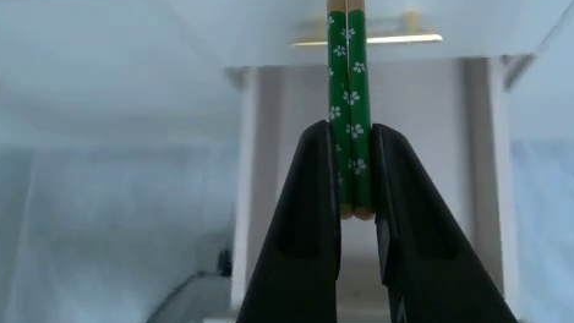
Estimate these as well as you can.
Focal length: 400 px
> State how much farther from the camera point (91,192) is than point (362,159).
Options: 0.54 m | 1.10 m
1.10 m
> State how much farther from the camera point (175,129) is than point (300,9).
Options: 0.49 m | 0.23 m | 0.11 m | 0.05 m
0.49 m
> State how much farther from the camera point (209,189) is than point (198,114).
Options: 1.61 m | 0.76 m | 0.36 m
0.36 m
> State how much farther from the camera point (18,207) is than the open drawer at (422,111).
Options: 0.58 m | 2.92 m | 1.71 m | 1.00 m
0.58 m
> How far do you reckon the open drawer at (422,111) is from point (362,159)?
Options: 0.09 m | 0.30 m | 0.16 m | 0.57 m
0.57 m
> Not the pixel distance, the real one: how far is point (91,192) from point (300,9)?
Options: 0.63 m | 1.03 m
1.03 m
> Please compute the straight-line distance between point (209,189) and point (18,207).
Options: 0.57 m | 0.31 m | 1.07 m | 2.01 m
0.57 m
